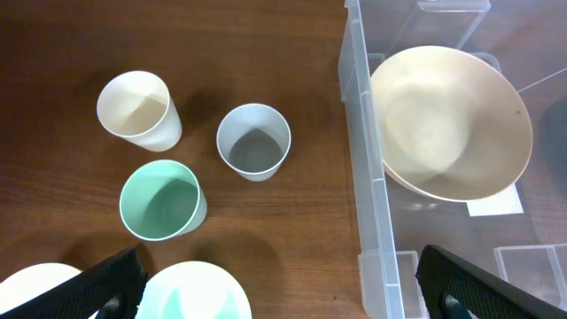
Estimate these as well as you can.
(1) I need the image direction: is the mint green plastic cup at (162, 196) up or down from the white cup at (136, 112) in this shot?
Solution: down
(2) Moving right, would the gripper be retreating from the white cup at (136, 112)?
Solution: yes
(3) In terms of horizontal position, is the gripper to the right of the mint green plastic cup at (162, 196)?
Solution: yes
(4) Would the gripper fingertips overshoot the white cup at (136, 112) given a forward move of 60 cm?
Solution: yes
